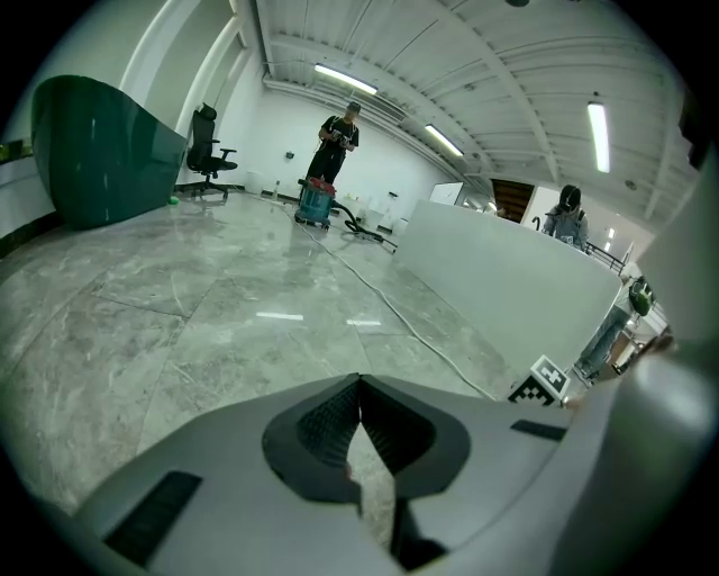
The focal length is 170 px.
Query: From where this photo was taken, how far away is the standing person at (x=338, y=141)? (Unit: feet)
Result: The standing person at (x=338, y=141) lies at roughly 6.1 ft from the camera.
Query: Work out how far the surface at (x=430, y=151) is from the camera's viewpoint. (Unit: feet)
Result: Measured from the camera, the surface at (x=430, y=151) is 12.2 ft away.
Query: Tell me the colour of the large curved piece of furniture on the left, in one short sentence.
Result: It is dark green.
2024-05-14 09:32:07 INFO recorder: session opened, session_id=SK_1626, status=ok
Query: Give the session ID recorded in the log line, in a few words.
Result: SK_1626
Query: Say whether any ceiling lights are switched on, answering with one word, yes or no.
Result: Yes
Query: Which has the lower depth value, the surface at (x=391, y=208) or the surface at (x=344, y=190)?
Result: Of the surface at (x=391, y=208) and the surface at (x=344, y=190), the lower depth value goes to the surface at (x=344, y=190).
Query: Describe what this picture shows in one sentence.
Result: A fisheye view over a grey gripper shows a bright room with a shiny marble-look floor, a curved green piece of furniture, an office chair, a vacuum-like machine with a hose, a white counter and several people.
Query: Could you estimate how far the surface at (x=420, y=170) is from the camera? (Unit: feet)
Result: Looking through the camera, the surface at (x=420, y=170) is about 14.1 ft away.
